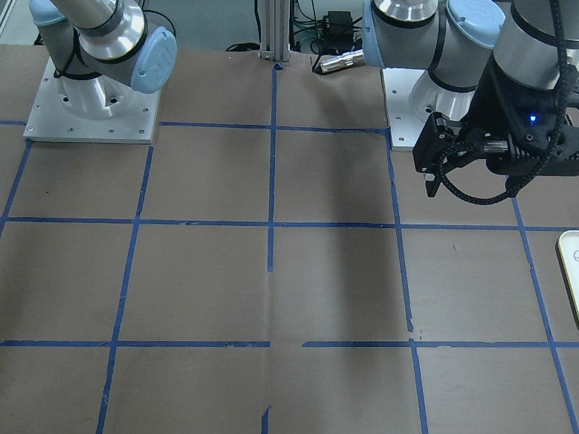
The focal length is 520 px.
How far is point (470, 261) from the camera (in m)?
0.951
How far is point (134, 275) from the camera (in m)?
0.905
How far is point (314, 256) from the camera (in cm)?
94.1
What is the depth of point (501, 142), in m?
0.410
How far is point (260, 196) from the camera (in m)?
0.997
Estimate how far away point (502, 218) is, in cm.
99.9
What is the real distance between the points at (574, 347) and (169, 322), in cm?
68.2
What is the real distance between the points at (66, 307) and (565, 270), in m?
0.879
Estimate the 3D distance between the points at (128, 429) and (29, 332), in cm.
23.9
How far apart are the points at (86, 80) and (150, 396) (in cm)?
62.2
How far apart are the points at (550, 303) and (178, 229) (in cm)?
67.9
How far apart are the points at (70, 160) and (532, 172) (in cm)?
90.9
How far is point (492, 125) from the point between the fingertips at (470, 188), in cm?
12.5
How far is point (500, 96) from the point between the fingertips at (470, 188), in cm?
15.7
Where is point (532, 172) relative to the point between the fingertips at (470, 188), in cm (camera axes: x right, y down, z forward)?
-0.5, 1.4, -17.3
